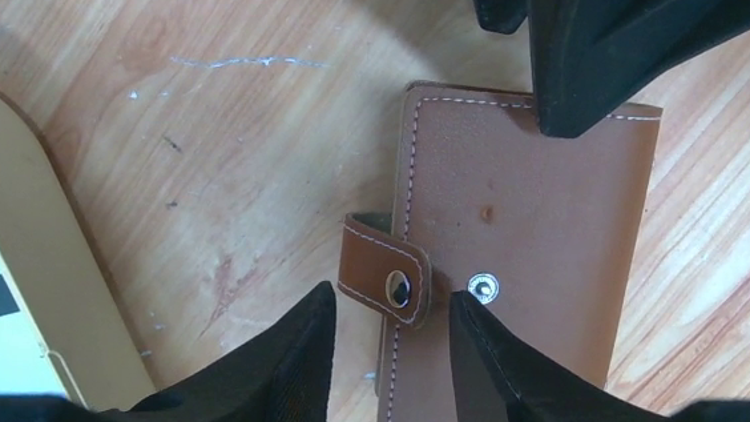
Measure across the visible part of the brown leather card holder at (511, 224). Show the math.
Real size ~ 8.2 cm
Edge pixels: (341, 262), (624, 291)
Size in pixels = sqrt((624 - 341)**2 + (291 - 262)**2) = 284 px
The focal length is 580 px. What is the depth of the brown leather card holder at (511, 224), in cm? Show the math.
Depth = focal length * real size / size in pixels = 580 * 8.2 / 284 = 16.7 cm
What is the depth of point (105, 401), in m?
0.153
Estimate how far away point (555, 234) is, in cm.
15.6
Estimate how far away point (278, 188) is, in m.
0.175
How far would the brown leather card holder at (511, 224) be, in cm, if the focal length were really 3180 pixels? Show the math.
Depth = focal length * real size / size in pixels = 3180 * 8.2 / 284 = 91.8 cm
